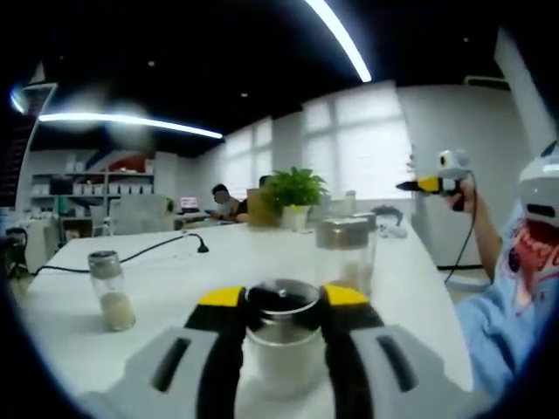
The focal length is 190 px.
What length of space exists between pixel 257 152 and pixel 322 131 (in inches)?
58.37

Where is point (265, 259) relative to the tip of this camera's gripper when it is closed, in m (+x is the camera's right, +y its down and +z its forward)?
(-0.045, 0.083, 0.320)

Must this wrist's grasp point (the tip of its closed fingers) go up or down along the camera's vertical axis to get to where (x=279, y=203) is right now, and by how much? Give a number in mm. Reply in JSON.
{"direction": "up", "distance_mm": 67}

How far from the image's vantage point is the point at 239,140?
3951mm

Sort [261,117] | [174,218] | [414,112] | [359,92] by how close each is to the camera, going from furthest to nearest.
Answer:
[261,117] > [174,218] > [359,92] > [414,112]

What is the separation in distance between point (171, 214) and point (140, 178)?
233.9cm

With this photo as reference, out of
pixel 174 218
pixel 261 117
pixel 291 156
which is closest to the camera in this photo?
pixel 174 218

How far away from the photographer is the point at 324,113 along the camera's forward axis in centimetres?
261.8

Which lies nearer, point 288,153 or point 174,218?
point 174,218

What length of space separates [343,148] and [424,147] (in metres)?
1.198

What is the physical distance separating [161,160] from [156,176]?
514mm

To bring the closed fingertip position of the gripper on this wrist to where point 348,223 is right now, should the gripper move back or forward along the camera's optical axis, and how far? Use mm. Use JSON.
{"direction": "forward", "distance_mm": 30}

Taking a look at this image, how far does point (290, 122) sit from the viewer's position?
3038mm

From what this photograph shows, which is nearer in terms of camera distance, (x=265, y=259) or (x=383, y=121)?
(x=265, y=259)

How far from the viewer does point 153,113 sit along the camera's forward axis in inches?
103.80

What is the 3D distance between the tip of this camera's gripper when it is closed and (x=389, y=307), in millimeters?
169

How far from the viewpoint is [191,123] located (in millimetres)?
3480

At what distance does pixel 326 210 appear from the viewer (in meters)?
1.496

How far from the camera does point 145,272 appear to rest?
0.287 m

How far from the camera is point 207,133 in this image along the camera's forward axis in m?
3.515

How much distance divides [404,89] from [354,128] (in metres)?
1.070

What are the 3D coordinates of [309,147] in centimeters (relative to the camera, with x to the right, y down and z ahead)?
(42.0, -96.1, 284.3)

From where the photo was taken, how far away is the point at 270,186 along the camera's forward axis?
3.676 feet

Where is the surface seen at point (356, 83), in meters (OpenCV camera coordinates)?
(1.145, -1.939, 2.203)

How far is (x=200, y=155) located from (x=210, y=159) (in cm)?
69.6

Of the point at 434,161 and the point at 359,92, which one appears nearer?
the point at 434,161

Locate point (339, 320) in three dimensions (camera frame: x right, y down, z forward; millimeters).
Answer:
(25, 51, 66)
